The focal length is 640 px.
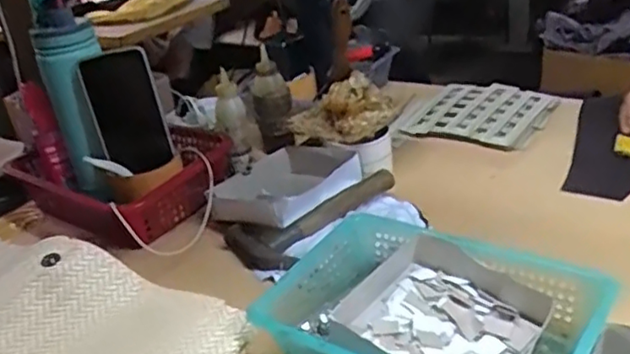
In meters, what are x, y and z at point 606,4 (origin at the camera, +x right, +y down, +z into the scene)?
(0.888, -0.526, 1.936)

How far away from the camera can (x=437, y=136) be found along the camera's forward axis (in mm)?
850

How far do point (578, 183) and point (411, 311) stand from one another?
30.7cm

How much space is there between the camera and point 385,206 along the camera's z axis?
2.392 feet

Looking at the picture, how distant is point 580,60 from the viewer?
6.483ft

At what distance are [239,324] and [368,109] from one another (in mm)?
331

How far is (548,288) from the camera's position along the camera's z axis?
1.700ft

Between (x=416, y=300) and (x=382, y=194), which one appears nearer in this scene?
(x=416, y=300)

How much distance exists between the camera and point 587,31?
1963mm

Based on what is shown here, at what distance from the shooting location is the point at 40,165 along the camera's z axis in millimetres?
822

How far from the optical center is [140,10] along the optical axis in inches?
69.91

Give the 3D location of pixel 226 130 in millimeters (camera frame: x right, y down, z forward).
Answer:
(-112, -60, 808)

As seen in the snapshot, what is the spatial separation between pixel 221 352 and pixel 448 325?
18.6 centimetres

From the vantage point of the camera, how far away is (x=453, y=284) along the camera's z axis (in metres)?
0.55

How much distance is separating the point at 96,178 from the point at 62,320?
0.798ft

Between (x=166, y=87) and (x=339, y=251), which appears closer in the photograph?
(x=339, y=251)

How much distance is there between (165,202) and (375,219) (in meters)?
0.24

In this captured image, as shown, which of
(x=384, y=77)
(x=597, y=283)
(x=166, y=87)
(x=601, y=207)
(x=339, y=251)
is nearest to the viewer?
(x=597, y=283)

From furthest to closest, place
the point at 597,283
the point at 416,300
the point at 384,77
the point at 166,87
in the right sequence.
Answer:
the point at 166,87 > the point at 384,77 > the point at 416,300 > the point at 597,283

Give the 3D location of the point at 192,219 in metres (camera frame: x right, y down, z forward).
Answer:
(-0.147, 0.051, 0.759)

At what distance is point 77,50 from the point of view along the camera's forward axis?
724mm

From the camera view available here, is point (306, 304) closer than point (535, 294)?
No

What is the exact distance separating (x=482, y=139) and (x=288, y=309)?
1.308 ft
